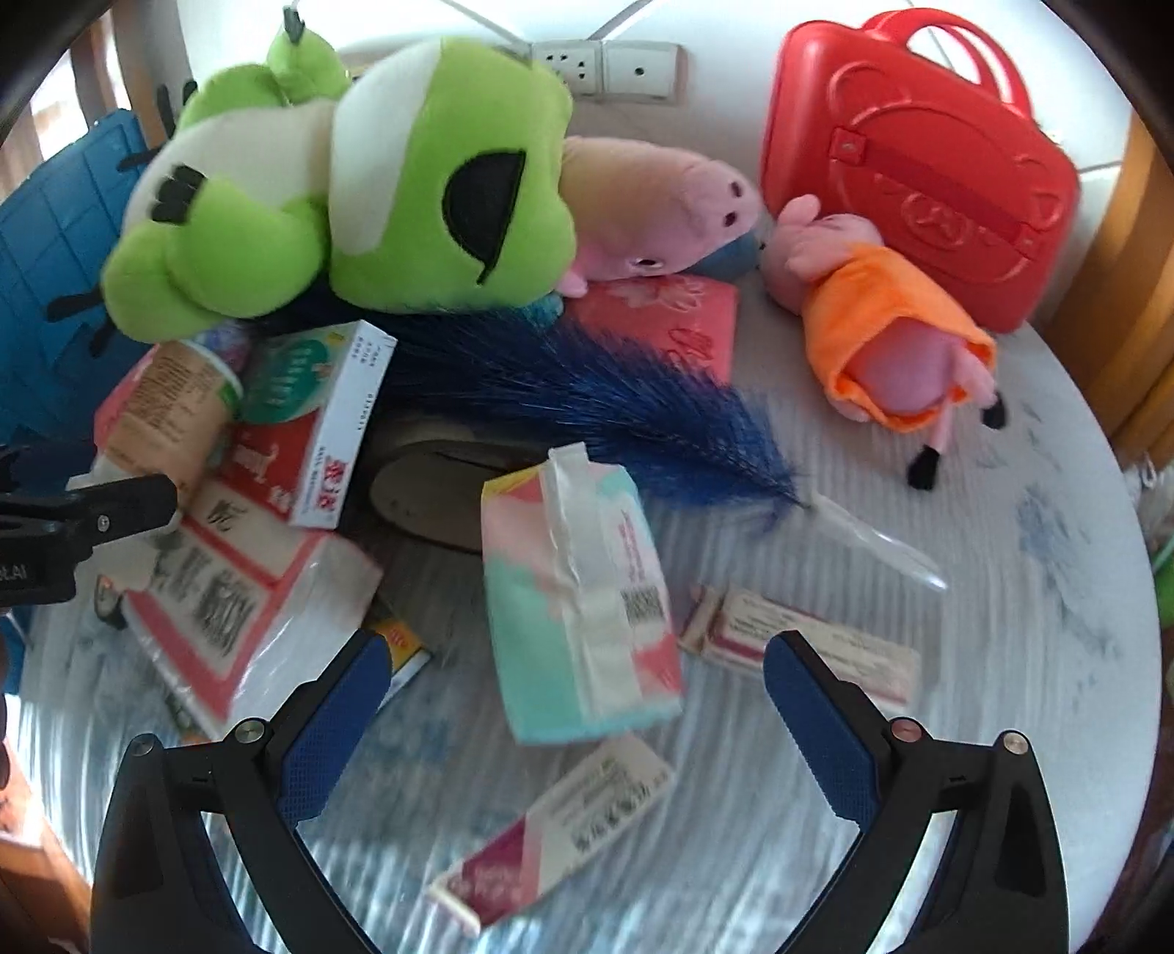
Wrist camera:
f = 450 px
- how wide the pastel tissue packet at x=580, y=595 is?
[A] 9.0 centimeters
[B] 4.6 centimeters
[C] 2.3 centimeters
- [B] 4.6 centimeters
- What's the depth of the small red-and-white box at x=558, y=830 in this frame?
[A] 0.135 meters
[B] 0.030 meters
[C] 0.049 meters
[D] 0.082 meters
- [A] 0.135 meters
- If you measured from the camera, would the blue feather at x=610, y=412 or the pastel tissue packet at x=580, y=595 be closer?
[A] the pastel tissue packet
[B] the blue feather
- [A] the pastel tissue packet
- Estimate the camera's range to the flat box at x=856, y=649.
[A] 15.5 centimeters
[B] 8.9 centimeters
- [A] 15.5 centimeters
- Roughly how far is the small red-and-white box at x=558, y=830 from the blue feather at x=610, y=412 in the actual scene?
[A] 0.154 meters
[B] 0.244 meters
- [A] 0.154 meters
